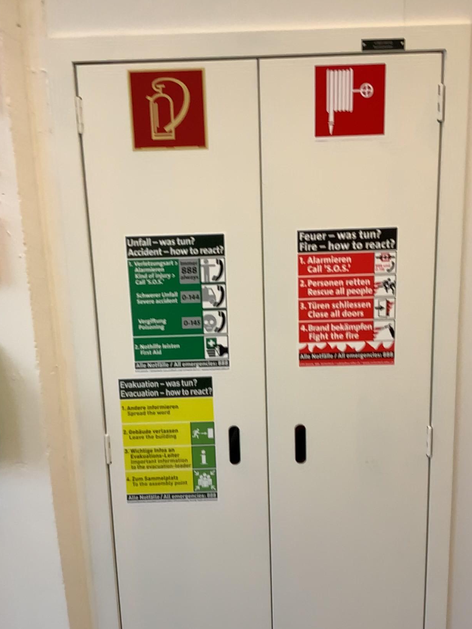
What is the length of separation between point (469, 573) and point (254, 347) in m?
0.73

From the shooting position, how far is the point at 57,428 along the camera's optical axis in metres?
1.32

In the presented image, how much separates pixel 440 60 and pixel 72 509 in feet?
3.91

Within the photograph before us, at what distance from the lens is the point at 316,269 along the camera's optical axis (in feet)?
4.13

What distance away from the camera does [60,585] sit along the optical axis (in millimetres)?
1374

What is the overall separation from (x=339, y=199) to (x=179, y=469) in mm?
664

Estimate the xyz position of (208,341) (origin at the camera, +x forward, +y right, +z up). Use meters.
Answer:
(1.29, -0.06, -0.06)

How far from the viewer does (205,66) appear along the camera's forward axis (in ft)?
3.87

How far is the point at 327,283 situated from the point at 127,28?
24.7 inches

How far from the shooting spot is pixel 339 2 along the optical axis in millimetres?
1163

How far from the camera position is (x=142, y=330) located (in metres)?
1.29

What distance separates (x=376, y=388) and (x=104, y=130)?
76 centimetres

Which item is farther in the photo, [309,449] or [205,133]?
[309,449]

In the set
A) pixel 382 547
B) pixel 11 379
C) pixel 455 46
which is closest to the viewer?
pixel 455 46

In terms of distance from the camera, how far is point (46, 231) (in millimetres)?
1226

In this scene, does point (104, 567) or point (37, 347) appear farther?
point (104, 567)

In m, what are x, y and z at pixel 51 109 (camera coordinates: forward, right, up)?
(1.20, -0.35, 0.39)

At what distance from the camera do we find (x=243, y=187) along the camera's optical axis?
4.03 feet

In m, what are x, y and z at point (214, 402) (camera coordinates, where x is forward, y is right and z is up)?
(1.32, -0.05, -0.19)

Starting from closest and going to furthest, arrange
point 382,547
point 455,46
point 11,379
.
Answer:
point 455,46 < point 11,379 < point 382,547

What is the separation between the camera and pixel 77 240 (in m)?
1.25

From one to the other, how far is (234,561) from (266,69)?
1.05m
